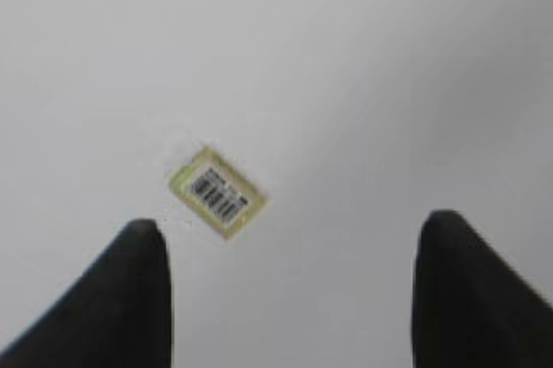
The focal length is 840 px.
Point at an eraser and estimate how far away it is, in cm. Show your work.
Position in the image: (216, 190)
Endpoints: (185, 163), (248, 220)
Size in the image = √((248 - 185)² + (220 - 163)²) = 85 px
True size ≈ 3.3 cm
Distance from the camera = focal length × true size / size in the image = 840 × 3.3 / 85 = 32.6 cm
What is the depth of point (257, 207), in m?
0.331
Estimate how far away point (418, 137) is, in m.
0.334
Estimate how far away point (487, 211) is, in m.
0.342
